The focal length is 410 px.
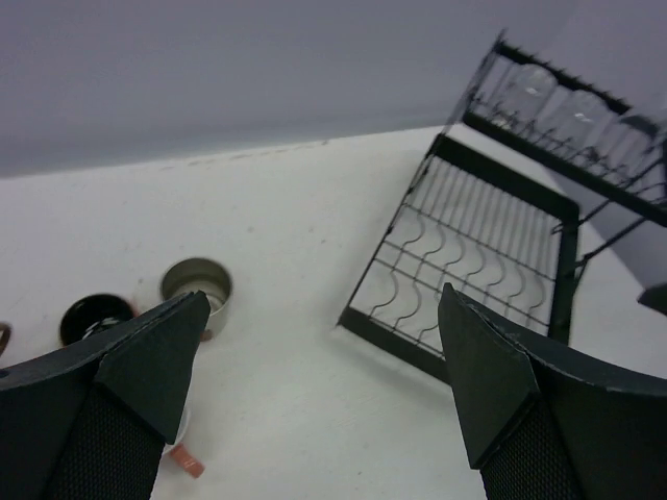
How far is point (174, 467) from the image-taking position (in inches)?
16.33

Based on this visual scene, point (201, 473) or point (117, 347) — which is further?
point (201, 473)

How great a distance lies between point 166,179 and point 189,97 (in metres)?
0.13

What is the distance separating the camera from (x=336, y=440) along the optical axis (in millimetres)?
466

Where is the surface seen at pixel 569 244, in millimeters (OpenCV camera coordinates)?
(382, -15, 670)

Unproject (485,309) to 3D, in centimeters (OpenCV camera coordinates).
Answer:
(4.2, 1.6, 11.7)

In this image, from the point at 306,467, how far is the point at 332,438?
42 millimetres

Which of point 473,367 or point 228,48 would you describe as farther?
point 228,48

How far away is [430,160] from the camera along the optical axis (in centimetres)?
72.7

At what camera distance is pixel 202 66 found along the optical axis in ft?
1.86

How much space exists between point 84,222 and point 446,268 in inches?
20.18

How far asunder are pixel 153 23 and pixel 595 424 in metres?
0.60

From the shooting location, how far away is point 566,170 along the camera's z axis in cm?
44.6

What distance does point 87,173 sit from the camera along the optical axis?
0.58 meters

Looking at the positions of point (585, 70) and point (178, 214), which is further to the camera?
point (585, 70)

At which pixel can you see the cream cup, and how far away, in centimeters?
(198, 272), 47.7 centimeters

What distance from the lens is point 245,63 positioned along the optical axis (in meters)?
0.59

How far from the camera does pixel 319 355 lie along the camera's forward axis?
51.6cm
